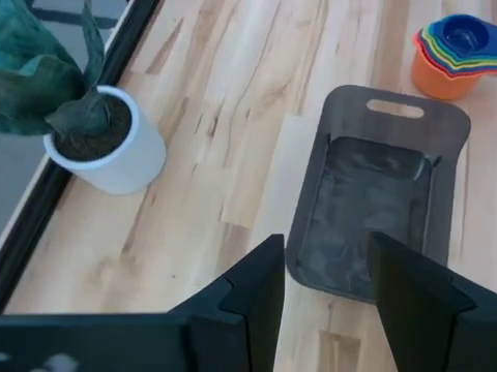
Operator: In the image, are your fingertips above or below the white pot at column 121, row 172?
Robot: below
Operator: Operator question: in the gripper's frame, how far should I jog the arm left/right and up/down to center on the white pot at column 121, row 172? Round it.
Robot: left by 7 inches, down by 2 inches
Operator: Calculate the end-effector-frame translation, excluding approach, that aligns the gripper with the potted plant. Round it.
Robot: left by 7 inches, up by 2 inches
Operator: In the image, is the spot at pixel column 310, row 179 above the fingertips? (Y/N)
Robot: Y
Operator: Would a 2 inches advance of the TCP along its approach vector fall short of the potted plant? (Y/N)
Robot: Y
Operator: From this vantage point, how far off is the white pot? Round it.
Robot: 14 inches
